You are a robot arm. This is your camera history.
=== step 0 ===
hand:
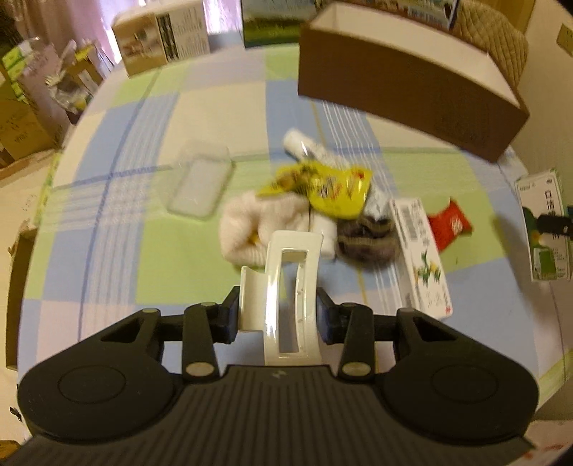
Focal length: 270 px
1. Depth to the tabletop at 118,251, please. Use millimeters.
256mm
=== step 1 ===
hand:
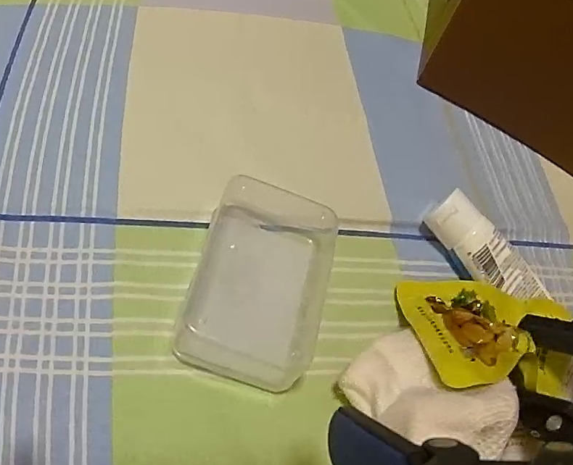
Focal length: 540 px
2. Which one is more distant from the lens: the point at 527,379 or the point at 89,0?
The point at 89,0
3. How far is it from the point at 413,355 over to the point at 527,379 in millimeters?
69mm
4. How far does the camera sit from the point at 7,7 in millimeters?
305mm
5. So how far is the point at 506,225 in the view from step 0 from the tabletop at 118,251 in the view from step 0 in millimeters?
488mm
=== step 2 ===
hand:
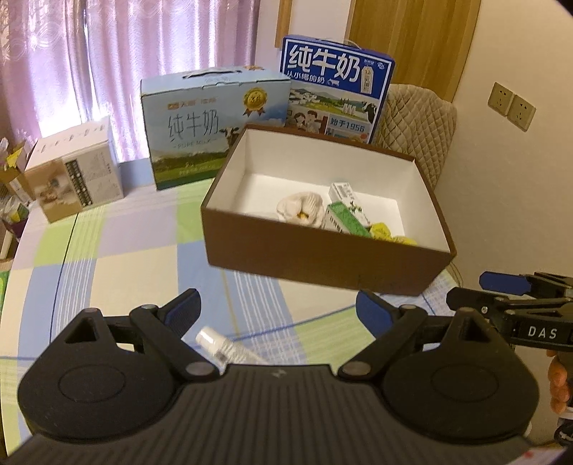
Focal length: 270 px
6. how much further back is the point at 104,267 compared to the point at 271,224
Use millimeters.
52mm
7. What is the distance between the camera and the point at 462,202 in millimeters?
815mm
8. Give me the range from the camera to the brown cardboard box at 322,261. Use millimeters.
343mm
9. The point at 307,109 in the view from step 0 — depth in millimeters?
359mm
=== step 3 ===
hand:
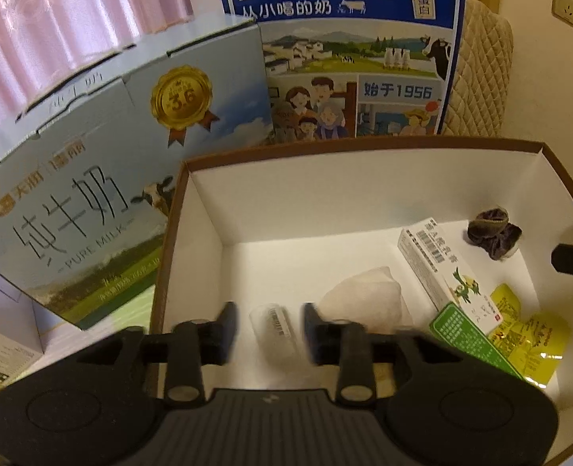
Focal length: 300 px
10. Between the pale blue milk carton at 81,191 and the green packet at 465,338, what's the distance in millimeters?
289mm
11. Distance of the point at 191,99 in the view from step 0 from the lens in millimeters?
375mm
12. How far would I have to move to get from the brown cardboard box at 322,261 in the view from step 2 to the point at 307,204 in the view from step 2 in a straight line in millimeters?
123mm
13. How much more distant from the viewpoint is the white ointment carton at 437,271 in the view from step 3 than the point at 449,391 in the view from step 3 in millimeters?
178mm
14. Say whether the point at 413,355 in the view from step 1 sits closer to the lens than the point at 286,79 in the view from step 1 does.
Yep
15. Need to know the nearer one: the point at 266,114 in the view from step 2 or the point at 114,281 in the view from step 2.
The point at 114,281 in the view from step 2
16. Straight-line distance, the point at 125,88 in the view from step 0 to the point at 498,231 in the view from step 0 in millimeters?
666mm
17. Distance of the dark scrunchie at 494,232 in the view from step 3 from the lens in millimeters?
240mm
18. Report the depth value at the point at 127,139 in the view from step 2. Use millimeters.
1242mm
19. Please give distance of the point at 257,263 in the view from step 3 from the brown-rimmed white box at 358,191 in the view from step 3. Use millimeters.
118mm
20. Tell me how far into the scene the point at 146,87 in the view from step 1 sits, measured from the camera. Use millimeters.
297mm
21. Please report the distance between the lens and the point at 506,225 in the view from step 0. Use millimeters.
269mm
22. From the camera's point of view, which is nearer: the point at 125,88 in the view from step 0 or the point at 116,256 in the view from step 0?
The point at 116,256 in the view from step 0
